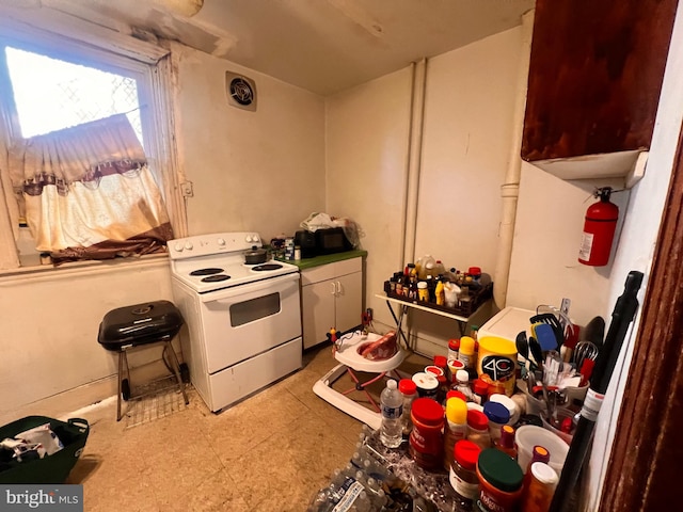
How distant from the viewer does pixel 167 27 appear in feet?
5.45

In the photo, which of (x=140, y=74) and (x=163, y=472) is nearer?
(x=163, y=472)

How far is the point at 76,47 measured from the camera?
1557 mm

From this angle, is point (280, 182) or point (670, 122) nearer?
point (670, 122)

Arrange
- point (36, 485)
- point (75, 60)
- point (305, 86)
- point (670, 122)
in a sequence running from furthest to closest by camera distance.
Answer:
1. point (305, 86)
2. point (75, 60)
3. point (36, 485)
4. point (670, 122)

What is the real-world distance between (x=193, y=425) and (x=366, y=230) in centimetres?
197

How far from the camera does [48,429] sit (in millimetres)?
1298

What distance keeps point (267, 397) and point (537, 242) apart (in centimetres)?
192

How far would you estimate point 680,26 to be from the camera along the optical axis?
51cm

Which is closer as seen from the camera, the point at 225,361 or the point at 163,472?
the point at 163,472

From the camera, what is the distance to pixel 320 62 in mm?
2092

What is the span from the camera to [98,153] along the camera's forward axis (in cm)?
168

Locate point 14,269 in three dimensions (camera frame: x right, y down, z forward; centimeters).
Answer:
(-177, 7, 148)

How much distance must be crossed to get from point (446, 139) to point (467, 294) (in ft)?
3.87

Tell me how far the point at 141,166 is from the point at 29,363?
1.31 metres

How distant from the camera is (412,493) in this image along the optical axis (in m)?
0.78

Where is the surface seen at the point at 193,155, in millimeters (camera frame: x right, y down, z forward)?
(-1087, -742, 2012)

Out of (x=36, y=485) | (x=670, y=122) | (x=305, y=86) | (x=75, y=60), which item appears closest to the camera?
(x=670, y=122)

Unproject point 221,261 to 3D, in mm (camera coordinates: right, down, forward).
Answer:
(-950, 46, 2164)

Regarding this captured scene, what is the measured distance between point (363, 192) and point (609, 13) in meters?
2.00

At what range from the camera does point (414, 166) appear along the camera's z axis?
2.22 m

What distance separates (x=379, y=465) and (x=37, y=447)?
1555 millimetres

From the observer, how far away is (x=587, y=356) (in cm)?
88
